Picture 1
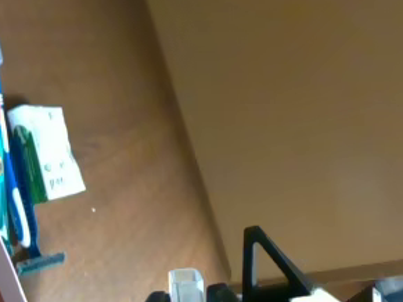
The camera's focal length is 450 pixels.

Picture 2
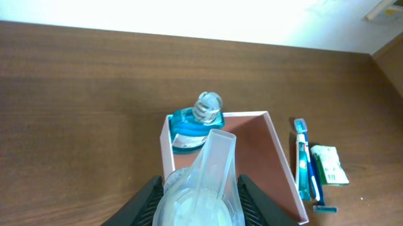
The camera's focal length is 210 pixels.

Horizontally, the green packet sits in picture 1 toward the left.
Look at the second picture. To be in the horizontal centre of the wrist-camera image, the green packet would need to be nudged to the left.
